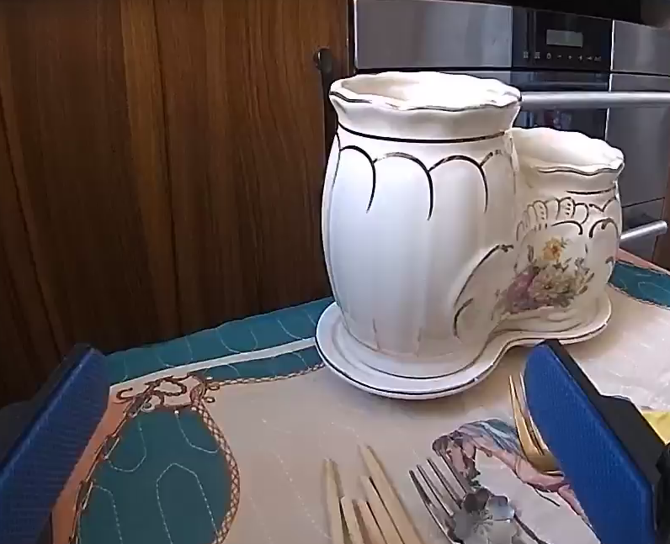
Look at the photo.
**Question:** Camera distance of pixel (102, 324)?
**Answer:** 19.6 inches

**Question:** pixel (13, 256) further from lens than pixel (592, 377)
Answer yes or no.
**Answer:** yes

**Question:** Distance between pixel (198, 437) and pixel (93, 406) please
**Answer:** 5.5 inches

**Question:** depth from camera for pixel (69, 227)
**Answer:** 17.5 inches

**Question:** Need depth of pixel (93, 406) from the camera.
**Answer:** 3.9 inches

